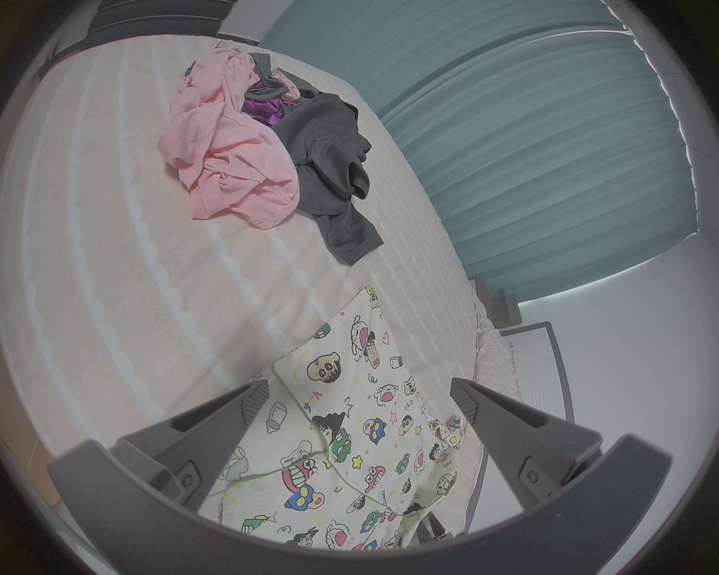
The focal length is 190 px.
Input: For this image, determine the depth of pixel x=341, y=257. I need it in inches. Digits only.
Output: 12.8
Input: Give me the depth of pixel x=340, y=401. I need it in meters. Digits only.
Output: 0.235
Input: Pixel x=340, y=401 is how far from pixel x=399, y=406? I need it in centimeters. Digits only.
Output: 16.1
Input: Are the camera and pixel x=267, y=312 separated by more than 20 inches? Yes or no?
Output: No
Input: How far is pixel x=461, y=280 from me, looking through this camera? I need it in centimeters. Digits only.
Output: 96.2
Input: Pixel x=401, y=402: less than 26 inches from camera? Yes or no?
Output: Yes
